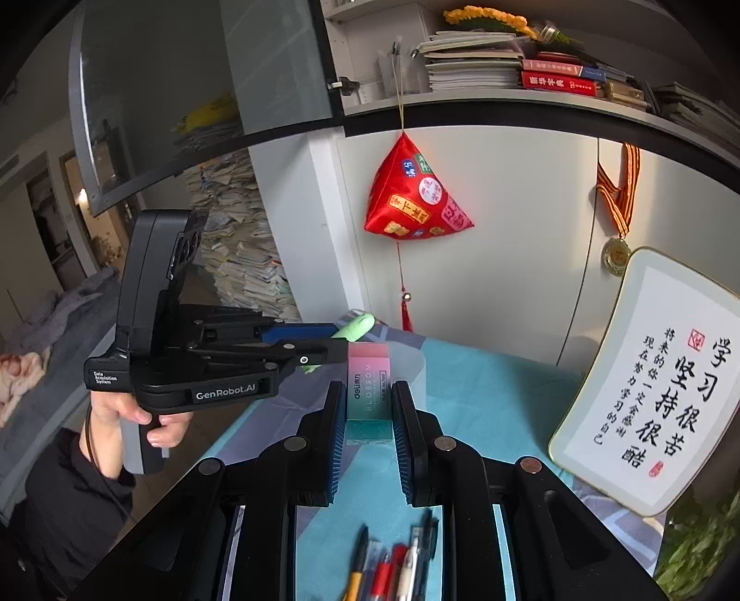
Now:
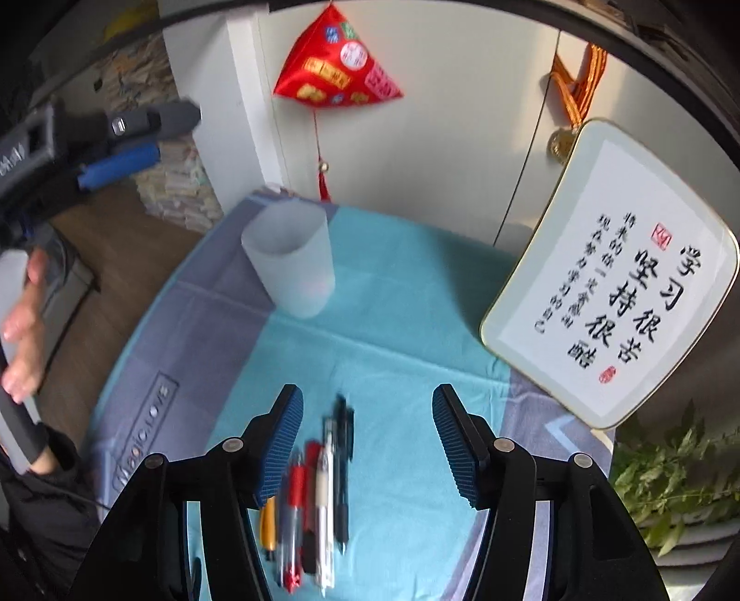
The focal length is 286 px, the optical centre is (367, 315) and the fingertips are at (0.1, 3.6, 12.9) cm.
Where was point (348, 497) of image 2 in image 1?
[426, 588]
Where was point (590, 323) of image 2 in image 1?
[640, 429]
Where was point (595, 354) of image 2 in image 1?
[645, 454]
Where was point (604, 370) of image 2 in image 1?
[653, 465]
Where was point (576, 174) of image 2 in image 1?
[626, 305]
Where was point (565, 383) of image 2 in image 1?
[620, 483]
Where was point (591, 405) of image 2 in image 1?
[642, 497]
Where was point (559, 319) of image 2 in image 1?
[614, 431]
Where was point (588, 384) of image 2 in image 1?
[639, 481]
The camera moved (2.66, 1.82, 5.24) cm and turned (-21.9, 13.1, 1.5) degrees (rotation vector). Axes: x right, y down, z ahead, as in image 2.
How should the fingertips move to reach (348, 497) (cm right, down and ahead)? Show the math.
In image 1: (426, 588)
Lens distortion: too large to triangulate
Estimated depth ≈ 20.2 cm
Right of the camera ≈ -1.6 cm
Down from the camera ≈ 15.0 cm
From the fingertips = (right, down, depth) - fingertips = (-1.6, 15.0, 20.2) - (0.1, 3.6, 12.9) = (-1.7, 11.4, 7.3) cm
Is that point where the fingertips would close? no
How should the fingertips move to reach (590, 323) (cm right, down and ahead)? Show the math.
In image 1: (640, 429)
Lens distortion: too large to triangulate
Estimated depth ≈ 18.9 cm
Right of the camera ≈ 19.1 cm
Down from the camera ≈ 0.6 cm
From the fingertips = (right, down, depth) - fingertips = (19.1, 0.6, 18.9) - (0.1, 3.6, 12.9) = (19.0, -3.0, 6.0) cm
Is that point where the fingertips would close? no
